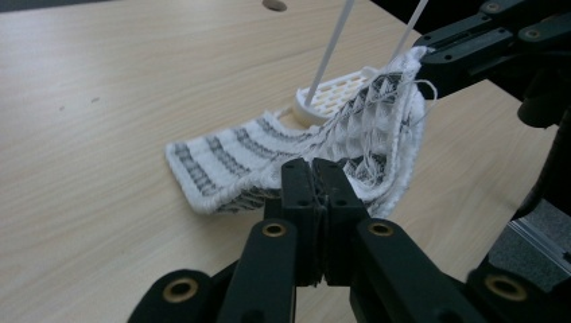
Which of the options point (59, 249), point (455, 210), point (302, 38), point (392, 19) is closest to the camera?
point (59, 249)

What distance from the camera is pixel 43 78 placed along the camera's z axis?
0.326m

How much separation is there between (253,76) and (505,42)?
321 millimetres

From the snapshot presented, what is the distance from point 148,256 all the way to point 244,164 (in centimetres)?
12.5

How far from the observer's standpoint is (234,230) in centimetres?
26.8

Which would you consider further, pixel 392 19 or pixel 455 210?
pixel 392 19

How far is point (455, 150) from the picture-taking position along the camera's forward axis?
410mm

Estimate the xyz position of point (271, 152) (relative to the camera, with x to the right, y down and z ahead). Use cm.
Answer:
(-1.6, -1.0, 33.0)

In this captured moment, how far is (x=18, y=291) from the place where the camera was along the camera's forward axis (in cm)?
20.5

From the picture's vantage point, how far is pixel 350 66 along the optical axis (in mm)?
482

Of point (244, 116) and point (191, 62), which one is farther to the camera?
point (191, 62)

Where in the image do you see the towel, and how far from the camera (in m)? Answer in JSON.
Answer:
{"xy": [381, 123], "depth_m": 0.126}

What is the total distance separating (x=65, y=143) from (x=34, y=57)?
145 mm

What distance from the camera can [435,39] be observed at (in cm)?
14.0

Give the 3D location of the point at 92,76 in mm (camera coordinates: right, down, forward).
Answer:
(-230, -102, 345)

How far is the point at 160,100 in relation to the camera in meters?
0.345

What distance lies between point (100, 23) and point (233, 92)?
0.727ft

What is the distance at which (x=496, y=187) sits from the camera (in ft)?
1.253
